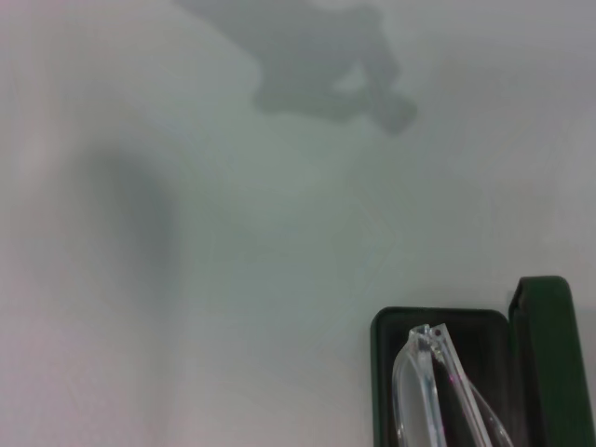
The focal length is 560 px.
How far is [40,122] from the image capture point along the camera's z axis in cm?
31.1

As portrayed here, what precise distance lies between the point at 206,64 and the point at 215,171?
7.0 cm

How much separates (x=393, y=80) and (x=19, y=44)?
0.717 ft

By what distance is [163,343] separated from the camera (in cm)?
27.3

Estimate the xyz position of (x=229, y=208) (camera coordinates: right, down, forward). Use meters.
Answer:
(-0.040, -0.009, 0.300)

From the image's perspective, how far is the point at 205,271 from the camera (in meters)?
0.287

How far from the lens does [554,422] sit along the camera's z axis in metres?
0.192

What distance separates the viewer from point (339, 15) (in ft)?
1.154

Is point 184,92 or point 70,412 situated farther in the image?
point 184,92

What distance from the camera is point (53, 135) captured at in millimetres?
308

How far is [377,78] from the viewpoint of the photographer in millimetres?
337

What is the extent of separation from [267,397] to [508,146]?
0.193 metres

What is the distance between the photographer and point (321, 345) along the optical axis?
27.8 centimetres

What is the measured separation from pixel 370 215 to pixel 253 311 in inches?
3.19

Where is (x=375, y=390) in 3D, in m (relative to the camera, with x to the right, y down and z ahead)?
(0.033, 0.075, 0.259)

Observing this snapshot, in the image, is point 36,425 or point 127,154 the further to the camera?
point 127,154

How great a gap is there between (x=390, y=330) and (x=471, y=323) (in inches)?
1.59

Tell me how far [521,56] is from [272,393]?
0.817 ft

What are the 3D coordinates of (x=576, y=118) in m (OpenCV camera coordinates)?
(0.159, -0.063, 0.333)

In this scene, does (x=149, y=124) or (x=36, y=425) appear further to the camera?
(x=149, y=124)

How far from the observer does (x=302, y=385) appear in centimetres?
27.1
